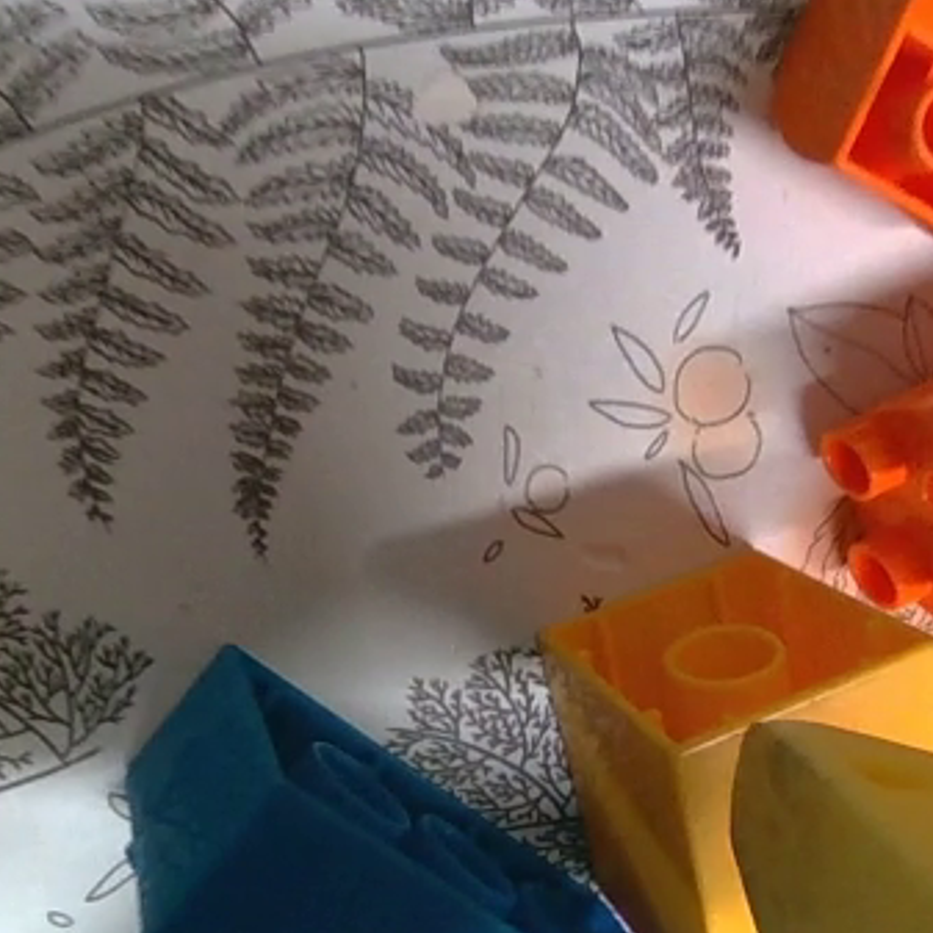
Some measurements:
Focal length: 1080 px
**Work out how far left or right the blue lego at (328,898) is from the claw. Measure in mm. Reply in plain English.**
Roughly 2 mm to the left for the blue lego at (328,898).

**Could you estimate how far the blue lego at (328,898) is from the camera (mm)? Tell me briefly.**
Approximately 97 mm.

